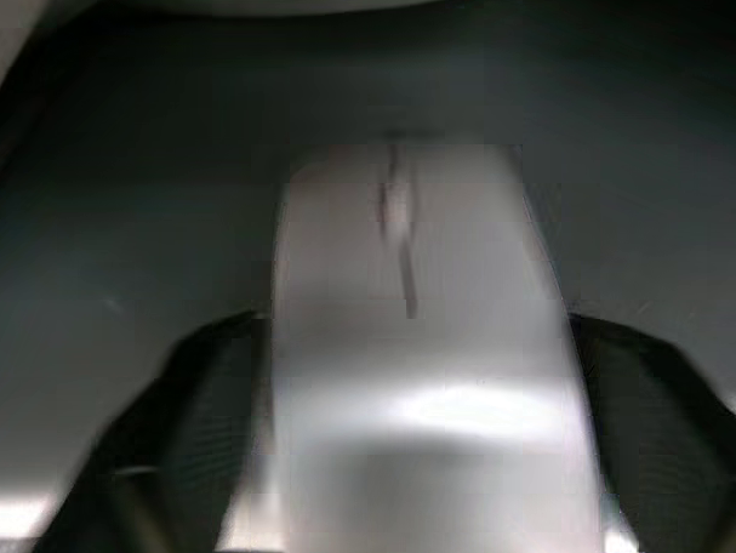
Measured from the camera, the mouse seen at <422, 378> is 81 millimeters away.
Given point <718, 480> and point <411, 345>, the farther one from the lens is point <411, 345>.
The z-distance from the camera to point <290, 330> is 86 millimeters.
From the viewpoint of this photo, point <321, 506> is 77 millimeters away.
